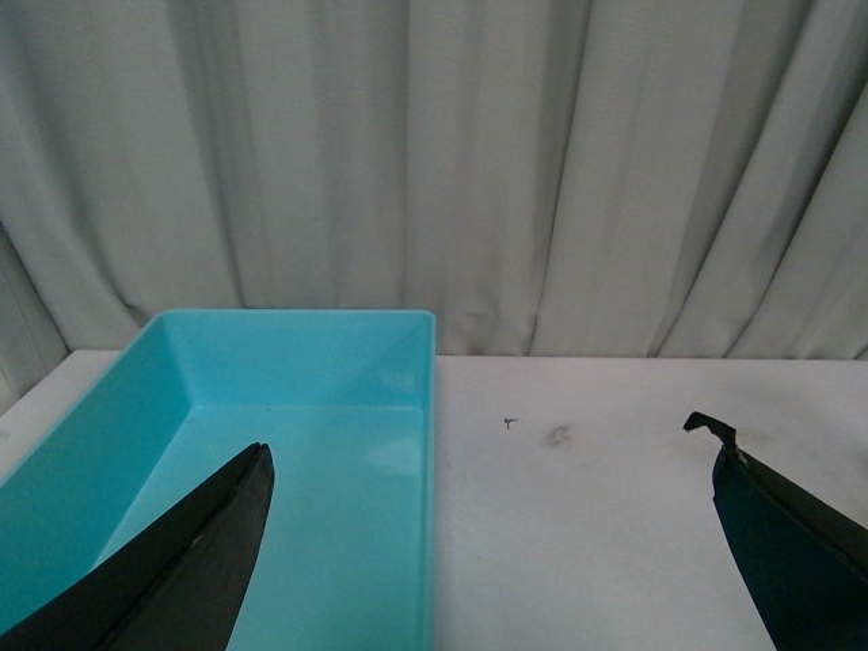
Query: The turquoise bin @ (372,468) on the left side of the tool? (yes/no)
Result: yes
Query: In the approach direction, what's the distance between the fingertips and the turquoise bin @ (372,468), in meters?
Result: The turquoise bin @ (372,468): 0.25 m.
